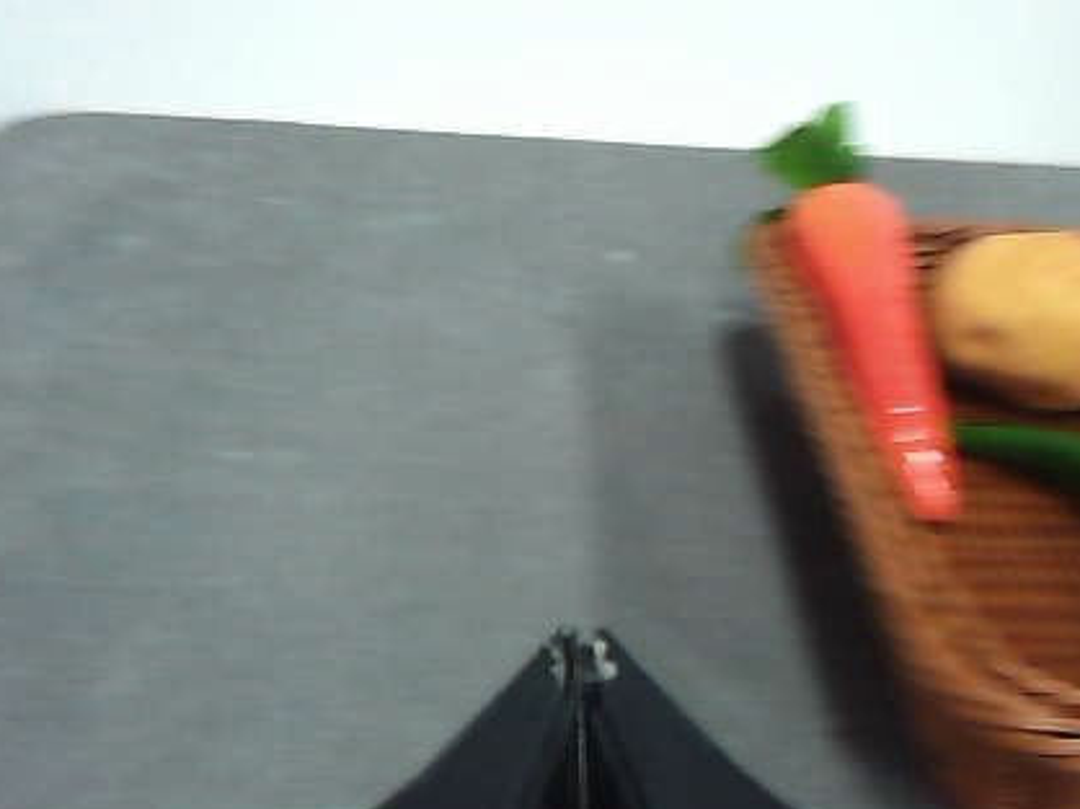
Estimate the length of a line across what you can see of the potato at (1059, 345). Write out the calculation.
Physical span ~ 6.7 cm
Edge pixels: (1059, 231), (1059, 409)
Span in the image = 409 - 231 = 178 px
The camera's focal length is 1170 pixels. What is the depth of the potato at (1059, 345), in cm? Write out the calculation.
Distance = focal length * physical span / span in the image = 1170 * 6.7 / 178 = 44.0 cm
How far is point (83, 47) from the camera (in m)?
0.740
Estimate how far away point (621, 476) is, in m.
0.406
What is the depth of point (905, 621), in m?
0.252
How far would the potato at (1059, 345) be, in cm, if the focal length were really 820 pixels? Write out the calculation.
Distance = focal length * physical span / span in the image = 820 * 6.7 / 178 = 30.9 cm
